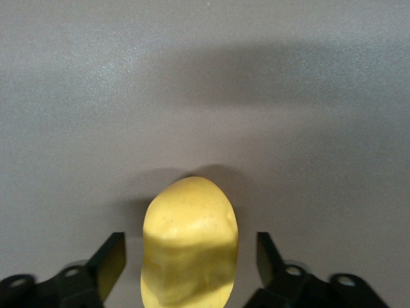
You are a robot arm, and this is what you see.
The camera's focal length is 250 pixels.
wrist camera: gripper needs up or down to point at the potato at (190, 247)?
up
